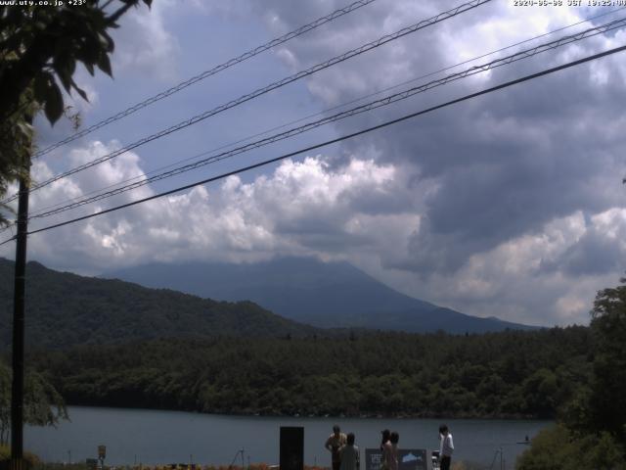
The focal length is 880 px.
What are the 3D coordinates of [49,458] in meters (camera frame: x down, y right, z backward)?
(8.39, -9.90, -33.19)

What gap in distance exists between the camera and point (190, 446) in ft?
172

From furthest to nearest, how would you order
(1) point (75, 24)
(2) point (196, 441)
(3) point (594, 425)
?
(2) point (196, 441) → (3) point (594, 425) → (1) point (75, 24)

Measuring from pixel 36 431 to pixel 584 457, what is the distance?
5958cm

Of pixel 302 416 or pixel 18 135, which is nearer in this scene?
pixel 18 135

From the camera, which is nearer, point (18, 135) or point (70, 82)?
point (70, 82)

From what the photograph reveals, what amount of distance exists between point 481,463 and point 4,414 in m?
16.7

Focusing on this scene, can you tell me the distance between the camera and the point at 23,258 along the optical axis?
786 inches

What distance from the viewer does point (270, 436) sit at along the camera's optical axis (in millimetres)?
60469

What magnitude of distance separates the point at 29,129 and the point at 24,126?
110mm

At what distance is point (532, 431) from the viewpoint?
65.6 metres

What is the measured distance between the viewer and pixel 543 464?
2378cm

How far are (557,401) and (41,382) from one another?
1737 inches

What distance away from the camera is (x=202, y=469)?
2575 centimetres

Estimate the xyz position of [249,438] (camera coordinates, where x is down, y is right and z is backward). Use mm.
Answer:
(13422, -4172, -58438)

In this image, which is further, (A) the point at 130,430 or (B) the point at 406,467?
(A) the point at 130,430

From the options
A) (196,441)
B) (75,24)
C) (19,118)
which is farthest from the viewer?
(196,441)

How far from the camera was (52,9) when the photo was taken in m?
4.77

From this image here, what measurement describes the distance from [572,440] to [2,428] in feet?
58.6

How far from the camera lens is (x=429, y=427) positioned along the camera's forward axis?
67812 millimetres

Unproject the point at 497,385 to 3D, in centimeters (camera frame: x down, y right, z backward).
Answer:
(1342, 1648, -7900)

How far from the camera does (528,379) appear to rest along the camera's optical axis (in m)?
73.3

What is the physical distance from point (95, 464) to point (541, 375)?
52.1m
